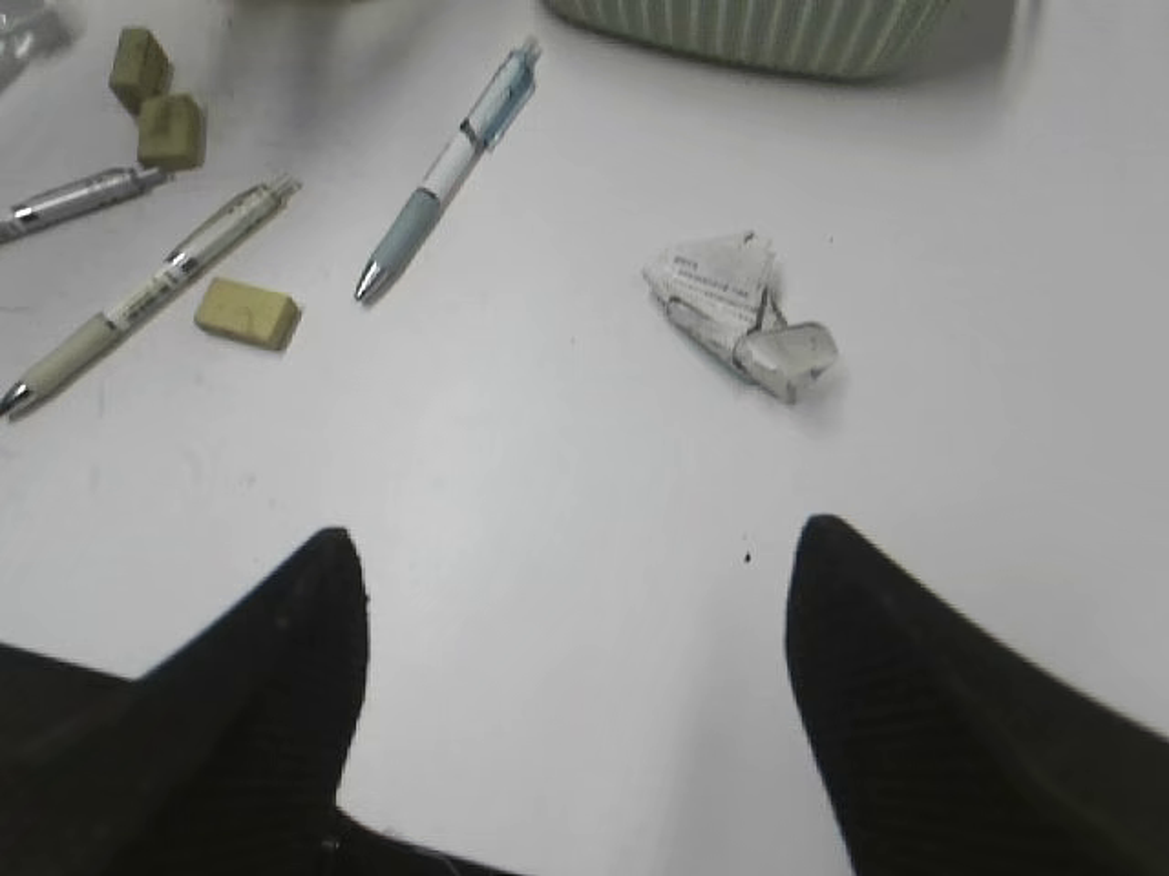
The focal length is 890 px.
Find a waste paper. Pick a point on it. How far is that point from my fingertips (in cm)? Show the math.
Where the fingertips would meet: at (579, 591), depth ≈ 12.1 cm
Waste paper: at (742, 312), depth ≈ 33.1 cm
Forward = object depth − fingertip depth = 33.1 − 12.1 = 21.0 cm
Right of the fingertips ≈ 5.8 cm
Down from the fingertips ≈ -5.9 cm
Straight-line distance = √(forward² + right² + down²) = √(21.0² + 5.8² + (-5.9)²) = 22.6 cm
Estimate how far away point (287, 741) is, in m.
0.093
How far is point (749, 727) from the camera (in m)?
0.295
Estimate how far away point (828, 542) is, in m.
0.109
